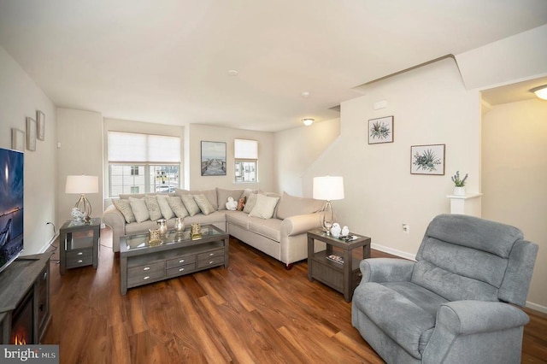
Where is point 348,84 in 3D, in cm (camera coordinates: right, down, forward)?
(111, -145, 351)

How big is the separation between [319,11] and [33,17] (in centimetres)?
238

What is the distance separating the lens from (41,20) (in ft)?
6.61

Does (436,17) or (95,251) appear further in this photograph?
(95,251)

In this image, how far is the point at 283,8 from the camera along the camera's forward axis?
1.90m

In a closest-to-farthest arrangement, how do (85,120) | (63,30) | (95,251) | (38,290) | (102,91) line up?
1. (38,290)
2. (63,30)
3. (95,251)
4. (102,91)
5. (85,120)

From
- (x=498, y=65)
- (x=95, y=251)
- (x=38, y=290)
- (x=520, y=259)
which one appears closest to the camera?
(x=520, y=259)

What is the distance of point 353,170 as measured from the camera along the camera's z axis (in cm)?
431

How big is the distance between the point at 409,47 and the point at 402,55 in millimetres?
174

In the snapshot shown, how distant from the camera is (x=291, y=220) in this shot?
3090 millimetres

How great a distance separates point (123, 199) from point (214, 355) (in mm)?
3485

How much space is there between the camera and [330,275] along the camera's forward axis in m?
2.61

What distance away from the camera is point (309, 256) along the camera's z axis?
285 cm

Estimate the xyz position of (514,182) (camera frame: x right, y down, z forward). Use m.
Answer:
(3.19, 0.01, 3.13)

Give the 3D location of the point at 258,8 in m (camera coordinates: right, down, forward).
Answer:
(-0.12, -1.39, 1.90)

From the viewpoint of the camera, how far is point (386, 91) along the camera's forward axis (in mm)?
3756

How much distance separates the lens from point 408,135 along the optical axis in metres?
3.55

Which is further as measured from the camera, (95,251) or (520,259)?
(95,251)

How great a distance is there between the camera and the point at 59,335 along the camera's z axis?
1844 mm

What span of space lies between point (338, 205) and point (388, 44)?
286 cm

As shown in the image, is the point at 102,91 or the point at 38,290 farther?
the point at 102,91

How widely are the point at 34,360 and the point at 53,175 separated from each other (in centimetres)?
428

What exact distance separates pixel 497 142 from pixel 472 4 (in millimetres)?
2256
